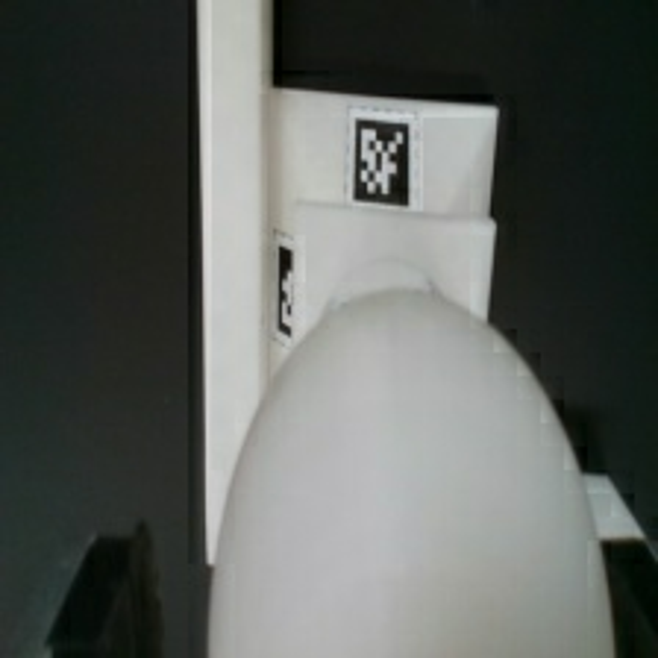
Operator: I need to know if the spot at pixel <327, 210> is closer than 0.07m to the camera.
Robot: No.
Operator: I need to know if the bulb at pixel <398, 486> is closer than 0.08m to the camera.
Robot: Yes.
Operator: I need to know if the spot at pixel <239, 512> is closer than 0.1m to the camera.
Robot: Yes.
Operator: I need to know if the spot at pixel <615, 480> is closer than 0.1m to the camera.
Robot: No.
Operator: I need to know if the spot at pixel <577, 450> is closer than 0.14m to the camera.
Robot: No.
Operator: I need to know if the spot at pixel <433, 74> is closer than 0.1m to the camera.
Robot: No.
